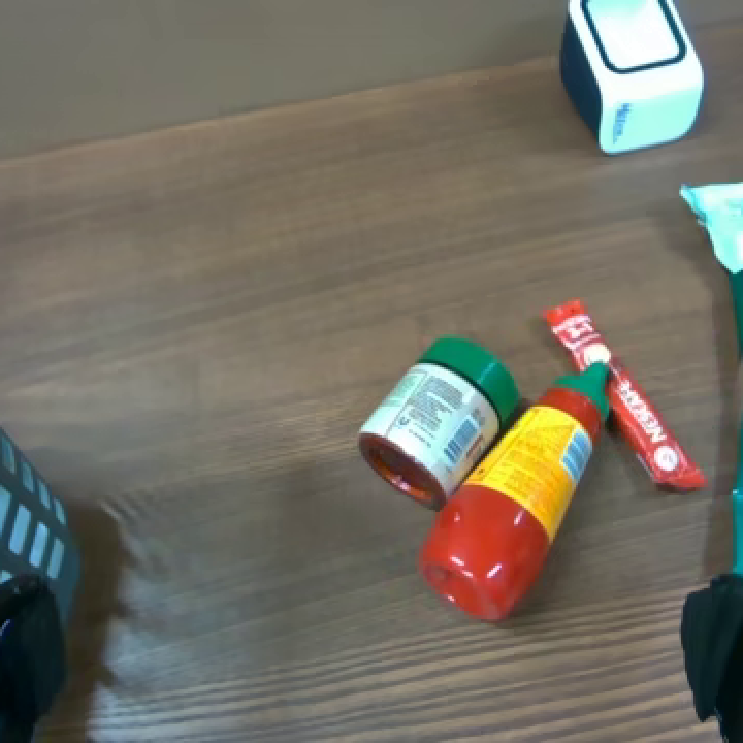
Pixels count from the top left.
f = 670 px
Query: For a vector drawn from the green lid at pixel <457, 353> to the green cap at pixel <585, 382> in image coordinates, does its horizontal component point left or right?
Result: Right.
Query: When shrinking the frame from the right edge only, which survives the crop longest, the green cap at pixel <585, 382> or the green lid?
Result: The green lid.
